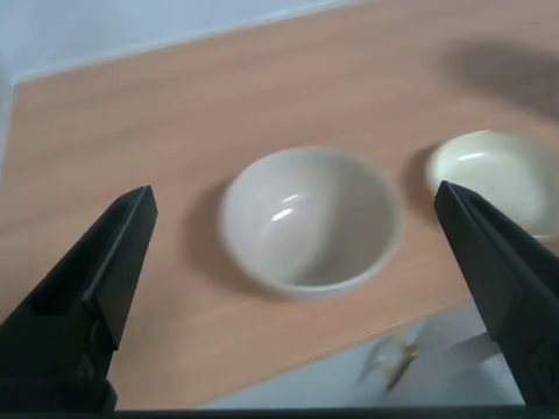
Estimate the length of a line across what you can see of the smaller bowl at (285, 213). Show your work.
Real size ≈ 14.0 cm
Edges: (226, 192), (392, 252)
Apparent size = √((392 − 226)² + (252 − 192)²) = 177 px
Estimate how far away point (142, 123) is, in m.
0.505
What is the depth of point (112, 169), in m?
0.446
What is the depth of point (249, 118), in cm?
50.0
